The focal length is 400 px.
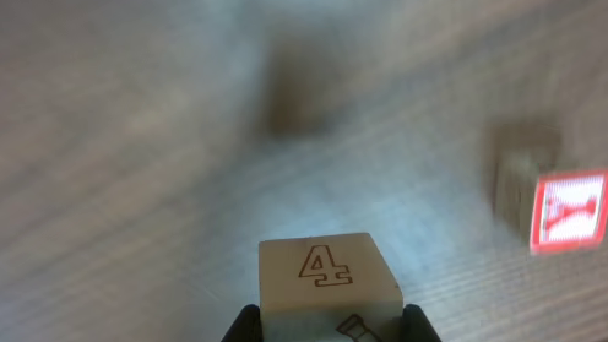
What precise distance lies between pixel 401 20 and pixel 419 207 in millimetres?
78

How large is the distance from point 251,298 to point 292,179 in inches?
2.49

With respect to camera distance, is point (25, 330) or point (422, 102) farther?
point (25, 330)

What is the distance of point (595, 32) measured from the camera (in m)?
0.150

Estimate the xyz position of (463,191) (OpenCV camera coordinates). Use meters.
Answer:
(0.071, 0.009, 0.172)

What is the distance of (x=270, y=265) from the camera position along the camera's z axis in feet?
0.323

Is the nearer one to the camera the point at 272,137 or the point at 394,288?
the point at 394,288

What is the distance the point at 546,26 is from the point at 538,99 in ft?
0.092

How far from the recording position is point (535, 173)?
14.2cm

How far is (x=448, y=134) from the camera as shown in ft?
0.534

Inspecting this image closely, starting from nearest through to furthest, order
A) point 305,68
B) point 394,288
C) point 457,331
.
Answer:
point 394,288, point 305,68, point 457,331

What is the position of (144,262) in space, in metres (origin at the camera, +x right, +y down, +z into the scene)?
(-0.071, 0.041, 0.180)

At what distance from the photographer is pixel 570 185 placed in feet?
0.456

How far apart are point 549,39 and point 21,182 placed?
0.714 feet

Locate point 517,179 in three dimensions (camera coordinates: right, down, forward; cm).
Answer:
(8.4, 0.3, 15.2)

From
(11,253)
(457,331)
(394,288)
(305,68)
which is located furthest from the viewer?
(457,331)

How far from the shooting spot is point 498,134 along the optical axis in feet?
0.535

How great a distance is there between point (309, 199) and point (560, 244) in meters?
0.101

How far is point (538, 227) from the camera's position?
0.144 m

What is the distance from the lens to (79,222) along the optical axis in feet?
0.567

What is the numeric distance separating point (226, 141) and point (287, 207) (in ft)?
0.125

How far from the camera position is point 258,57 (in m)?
0.152

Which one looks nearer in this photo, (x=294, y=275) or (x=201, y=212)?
(x=294, y=275)
